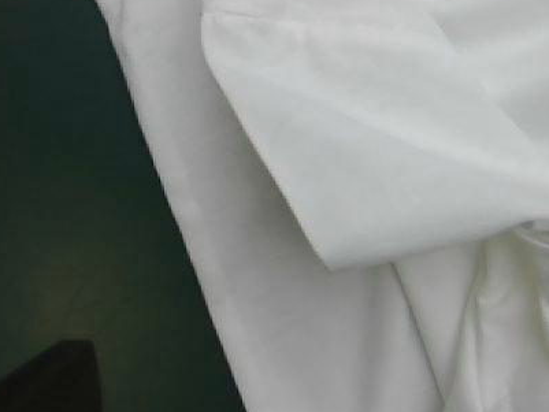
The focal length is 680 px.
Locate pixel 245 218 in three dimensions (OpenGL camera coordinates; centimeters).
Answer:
(-1.0, -0.4, -24.6)

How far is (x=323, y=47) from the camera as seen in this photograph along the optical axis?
22.7 centimetres

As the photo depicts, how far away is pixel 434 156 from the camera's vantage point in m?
0.22

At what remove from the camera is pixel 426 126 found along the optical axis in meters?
0.22

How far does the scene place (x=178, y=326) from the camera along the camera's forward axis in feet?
0.83

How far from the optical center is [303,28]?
22.9cm

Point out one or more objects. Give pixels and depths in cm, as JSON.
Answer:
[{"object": "folded sleeve", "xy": [377, 147], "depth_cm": 21.9}]

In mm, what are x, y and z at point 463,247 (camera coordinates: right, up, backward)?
(69, -15, -242)

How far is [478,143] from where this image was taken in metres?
0.22

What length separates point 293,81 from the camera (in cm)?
22.4

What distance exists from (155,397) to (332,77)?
0.14 meters

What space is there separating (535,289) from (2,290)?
19.4 centimetres

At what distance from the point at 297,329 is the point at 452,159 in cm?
8.5

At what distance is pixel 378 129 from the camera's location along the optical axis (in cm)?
22.2

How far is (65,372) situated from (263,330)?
14.9cm
